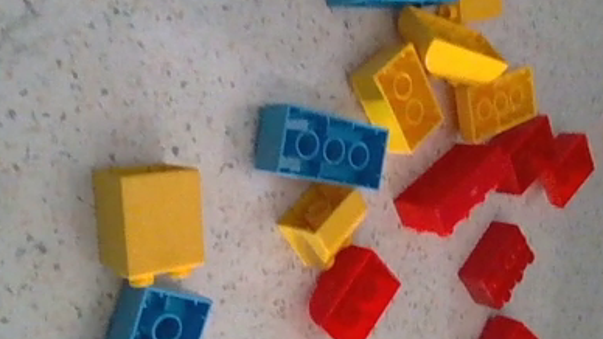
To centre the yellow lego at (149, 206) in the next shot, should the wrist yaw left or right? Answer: left
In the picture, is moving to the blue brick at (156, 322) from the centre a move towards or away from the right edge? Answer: away from
